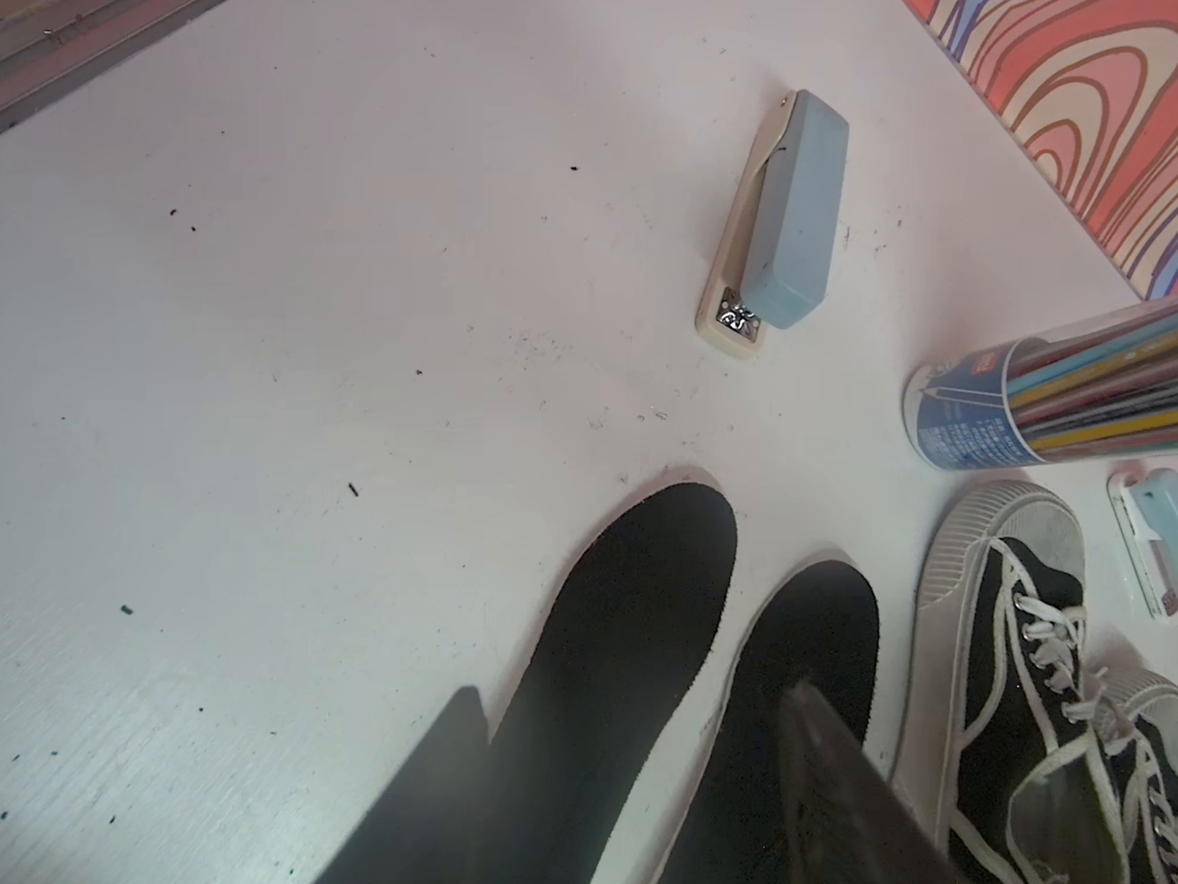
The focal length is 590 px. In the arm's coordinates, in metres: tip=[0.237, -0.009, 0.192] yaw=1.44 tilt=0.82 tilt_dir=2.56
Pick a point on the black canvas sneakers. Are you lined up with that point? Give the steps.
Black canvas sneakers: pixel (1007, 689)
Where the gripper would land if lowered vertically: (447, 612)
Gap right in the picture ≈ 0.273 m
Gap up in the picture ≈ -0.042 m
Picture right, in the arm's axes = (cos(yaw), sin(yaw)) = (cos(1.44), sin(1.44)) = (0.130, 0.991)
Picture up, in the arm's axes = (-sin(yaw), cos(yaw)) = (-0.991, 0.130)
Move = gap right × picture right + gap up × picture up = 0.273 × (0.130, 0.991) + (-0.042) × (-0.991, 0.130) = (0.077, 0.265) m
Target = tip + move = (0.237, -0.009) + (0.077, 0.265) = (0.314, 0.256) m
Length of the move = √(0.077² + 0.265²) = 0.276 m
Lined up (within 0.02 m)? 0.276 ≥ 0.02, so no
